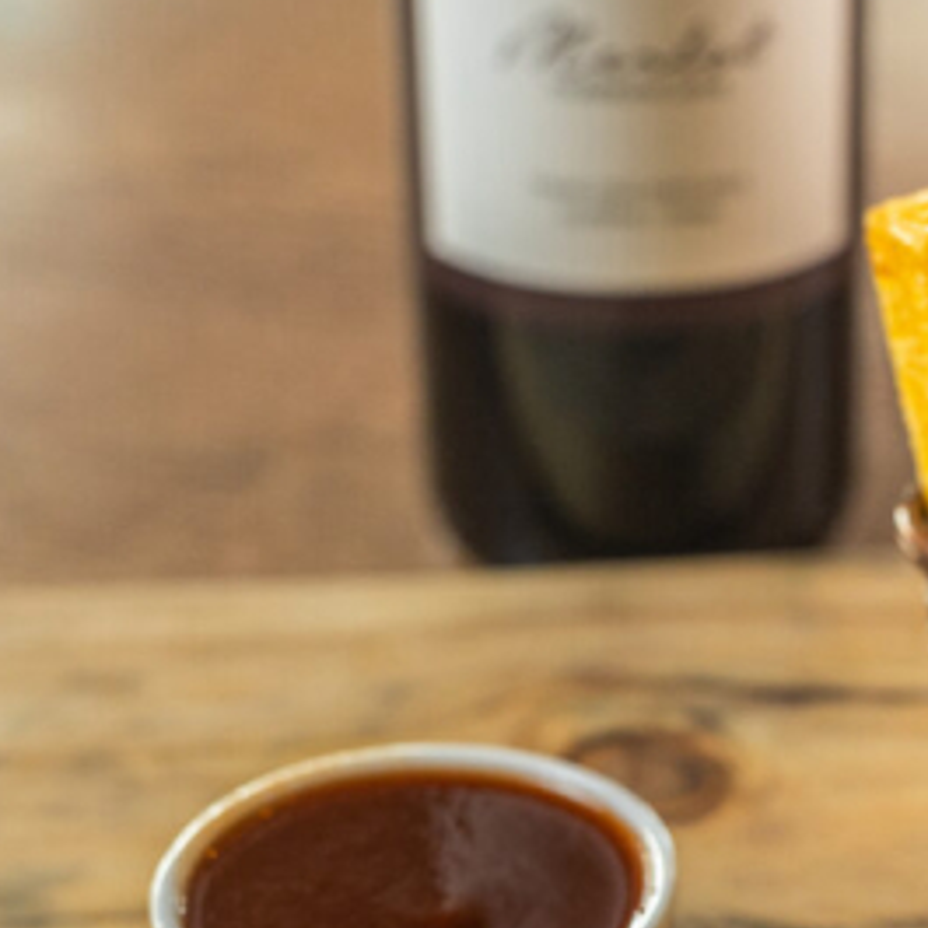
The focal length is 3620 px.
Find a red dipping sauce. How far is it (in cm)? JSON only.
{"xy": [411, 894], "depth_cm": 51.2}
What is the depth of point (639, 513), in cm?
66.9
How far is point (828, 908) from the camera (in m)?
0.563
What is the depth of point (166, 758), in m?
0.592
